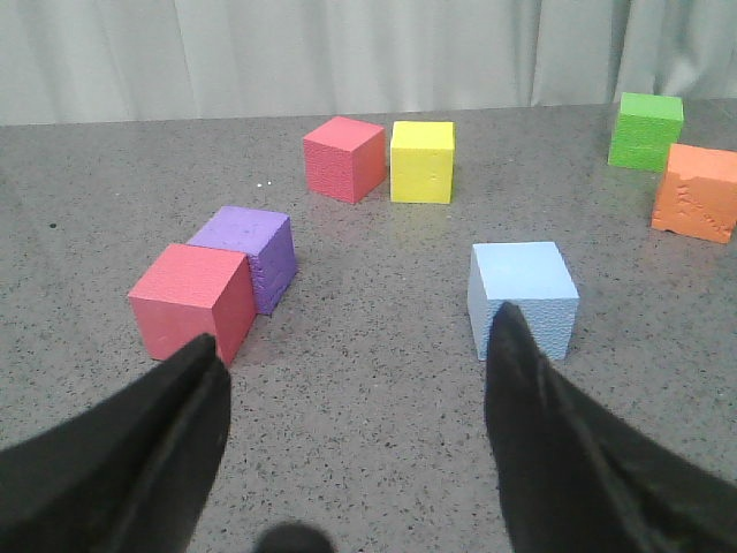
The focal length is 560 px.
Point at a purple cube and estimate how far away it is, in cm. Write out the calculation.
Pixel: (259, 233)
Edge pixels: (218, 210), (290, 281)
Apparent span = √((290 − 218)² + (281 − 210)²) = 101 px
True span ≈ 8.2 cm
Distance from the camera = focal length × true span ÷ apparent span = 560 × 8.2 ÷ 101 = 45.5 cm
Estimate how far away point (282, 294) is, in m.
0.46
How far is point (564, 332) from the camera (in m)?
0.38
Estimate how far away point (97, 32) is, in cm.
69.4
